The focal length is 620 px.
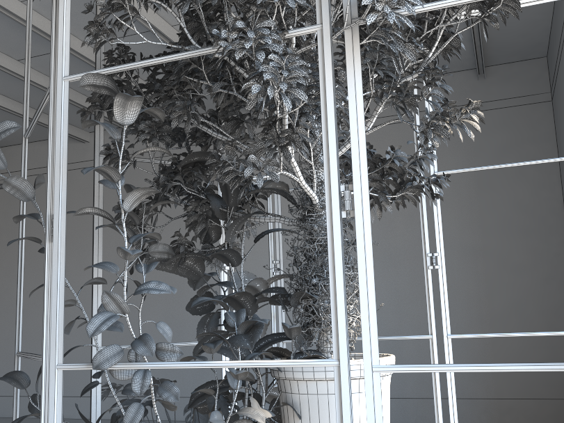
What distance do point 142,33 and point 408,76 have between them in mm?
4429

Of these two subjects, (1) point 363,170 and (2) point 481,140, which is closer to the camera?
(1) point 363,170

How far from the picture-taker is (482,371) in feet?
5.78

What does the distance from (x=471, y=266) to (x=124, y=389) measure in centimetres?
564

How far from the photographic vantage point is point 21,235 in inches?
122

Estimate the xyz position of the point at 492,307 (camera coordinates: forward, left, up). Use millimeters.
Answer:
(7260, -2477, -1129)

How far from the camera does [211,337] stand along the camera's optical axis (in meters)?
3.05

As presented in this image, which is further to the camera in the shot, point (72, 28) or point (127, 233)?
point (72, 28)

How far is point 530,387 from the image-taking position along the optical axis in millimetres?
6986

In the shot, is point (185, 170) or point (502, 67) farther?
point (502, 67)

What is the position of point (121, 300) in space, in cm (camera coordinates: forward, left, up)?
(209, 54, -30)

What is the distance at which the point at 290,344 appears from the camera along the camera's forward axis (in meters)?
8.04

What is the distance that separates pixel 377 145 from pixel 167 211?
10.4ft

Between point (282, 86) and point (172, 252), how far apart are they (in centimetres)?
108

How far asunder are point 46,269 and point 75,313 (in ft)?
24.2

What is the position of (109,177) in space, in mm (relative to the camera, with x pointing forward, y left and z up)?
(2128, 595, 118)

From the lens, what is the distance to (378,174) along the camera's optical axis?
336 centimetres

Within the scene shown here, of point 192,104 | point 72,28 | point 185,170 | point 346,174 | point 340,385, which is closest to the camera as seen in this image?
point 340,385

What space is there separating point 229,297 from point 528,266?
17.3 feet

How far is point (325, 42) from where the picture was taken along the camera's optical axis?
6.84ft

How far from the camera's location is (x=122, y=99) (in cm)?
209

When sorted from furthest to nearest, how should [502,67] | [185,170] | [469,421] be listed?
[502,67] → [469,421] → [185,170]

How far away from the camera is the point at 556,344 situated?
22.8ft
